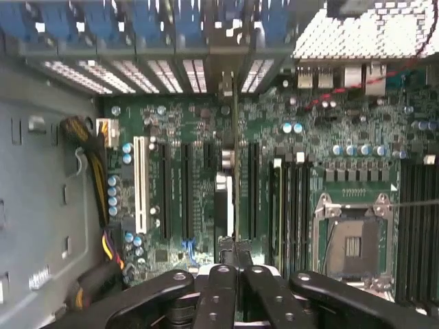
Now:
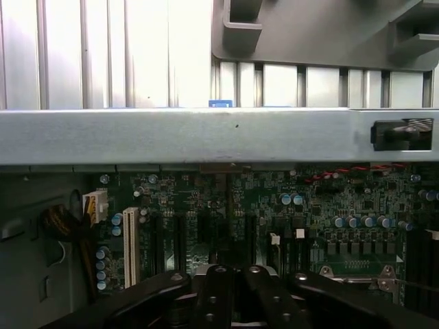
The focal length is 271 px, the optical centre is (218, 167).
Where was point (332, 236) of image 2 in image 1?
[330, 165]
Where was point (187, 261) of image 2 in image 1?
[194, 188]
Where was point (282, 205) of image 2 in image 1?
[283, 135]
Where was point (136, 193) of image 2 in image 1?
[145, 122]
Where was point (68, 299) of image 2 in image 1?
[83, 217]
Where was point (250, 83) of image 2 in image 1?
hidden
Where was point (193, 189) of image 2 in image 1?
[199, 120]
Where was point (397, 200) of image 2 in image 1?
[391, 131]
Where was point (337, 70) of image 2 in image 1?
hidden
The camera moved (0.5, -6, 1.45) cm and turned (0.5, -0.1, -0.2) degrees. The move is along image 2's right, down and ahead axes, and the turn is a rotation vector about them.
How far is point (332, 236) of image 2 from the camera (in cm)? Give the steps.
In image 1: (330, 165)
Lens distortion: small
With the camera's turn undone = (330, 165) rotated by (-0.5, 0.1, 0.2) degrees = (331, 168)
Parallax in y = 168 - 236 = -68 px
Pixels from centre = 168 - 167 = 1 px
Depth = (focal length * move down - pixels from centre * move ahead) / parallax = (271 * (-6) - 1 * 1.45) / (-68) = (-1626 - 1.45) / (-68) = -1627.45 / (-68) = 23.9 cm
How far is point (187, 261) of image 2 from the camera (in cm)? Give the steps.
In image 1: (194, 188)
Lens distortion: small
With the camera's turn undone = (194, 188) rotated by (-0.5, 0.1, 0.2) degrees = (194, 190)
Parallax in y = 190 - 261 = -71 px
Pixels from centre = 190 - 167 = 23 px
Depth = (focal length * move down - pixels from centre * move ahead) / parallax = (271 * (-6) - 23 * 1.45) / (-71) = (-1626 - 33.35) / (-71) = -1659.35 / (-71) = 23.4 cm
